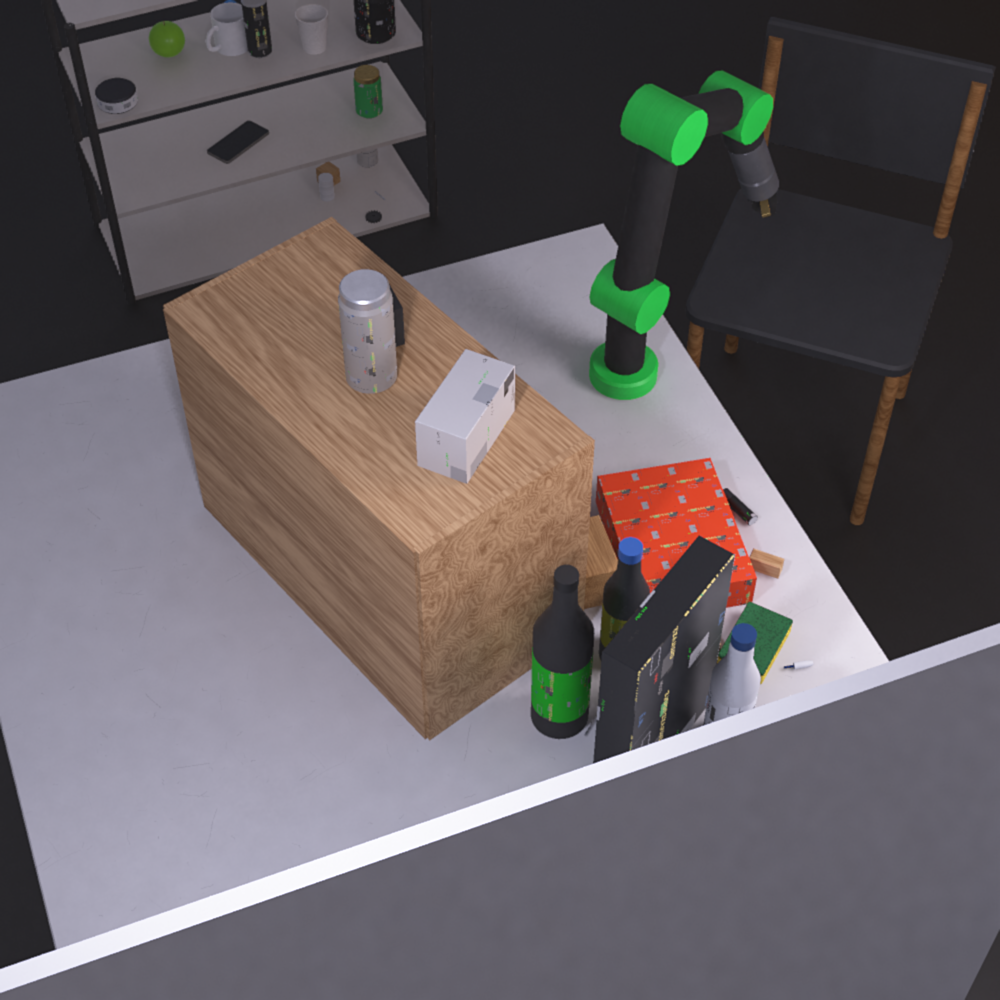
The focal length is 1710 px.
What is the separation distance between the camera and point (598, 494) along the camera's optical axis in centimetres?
244.2

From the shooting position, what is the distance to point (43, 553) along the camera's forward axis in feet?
7.92

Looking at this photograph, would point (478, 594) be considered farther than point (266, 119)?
No

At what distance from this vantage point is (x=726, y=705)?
83.17 inches

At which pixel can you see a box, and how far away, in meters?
(465, 416), 1.944 meters

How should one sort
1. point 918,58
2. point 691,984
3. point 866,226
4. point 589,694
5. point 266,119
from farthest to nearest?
point 266,119, point 866,226, point 918,58, point 589,694, point 691,984

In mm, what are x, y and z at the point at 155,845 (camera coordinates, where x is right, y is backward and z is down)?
(-426, -2119, 427)

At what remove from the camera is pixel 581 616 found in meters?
2.06

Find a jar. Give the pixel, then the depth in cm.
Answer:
(367, 331), 198.6 cm

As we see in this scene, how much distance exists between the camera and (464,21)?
4.62 metres

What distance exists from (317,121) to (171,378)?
1475 millimetres

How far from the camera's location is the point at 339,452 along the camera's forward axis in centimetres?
201.3

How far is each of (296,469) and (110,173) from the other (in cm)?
196.9

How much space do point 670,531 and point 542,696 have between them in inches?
13.47

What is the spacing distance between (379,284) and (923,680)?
77.0cm

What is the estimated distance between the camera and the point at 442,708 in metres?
2.18

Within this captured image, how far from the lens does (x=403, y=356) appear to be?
2114mm

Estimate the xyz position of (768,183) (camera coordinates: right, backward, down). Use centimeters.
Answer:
(41.5, -264.6, -48.9)

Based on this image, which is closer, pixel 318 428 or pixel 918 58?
pixel 318 428
